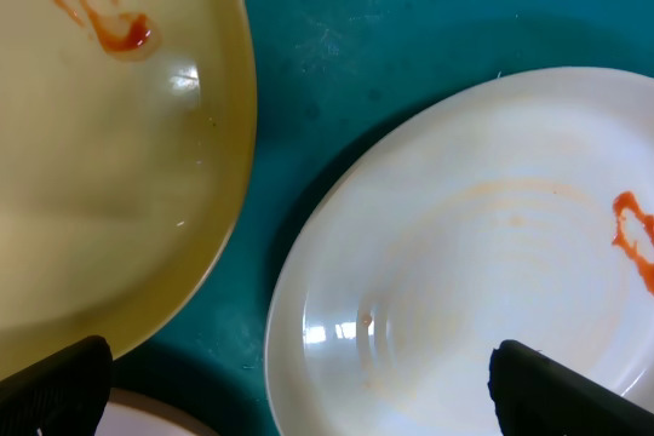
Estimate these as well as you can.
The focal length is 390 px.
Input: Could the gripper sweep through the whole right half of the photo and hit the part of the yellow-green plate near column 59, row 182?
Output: No
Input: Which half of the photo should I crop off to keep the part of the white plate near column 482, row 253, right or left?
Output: Left
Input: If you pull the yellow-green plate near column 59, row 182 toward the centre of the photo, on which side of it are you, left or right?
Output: Right
